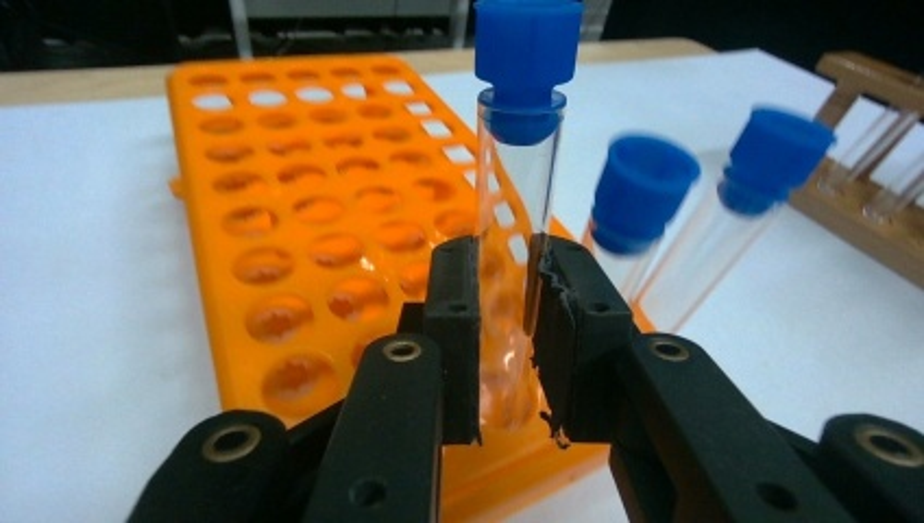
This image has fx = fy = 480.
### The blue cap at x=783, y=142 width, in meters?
0.015 meters

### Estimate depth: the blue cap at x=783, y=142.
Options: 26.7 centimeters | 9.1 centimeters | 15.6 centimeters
9.1 centimeters

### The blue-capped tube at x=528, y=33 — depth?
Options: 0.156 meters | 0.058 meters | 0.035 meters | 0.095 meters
0.058 meters

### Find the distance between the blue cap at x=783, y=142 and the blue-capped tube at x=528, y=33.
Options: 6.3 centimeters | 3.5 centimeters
6.3 centimeters

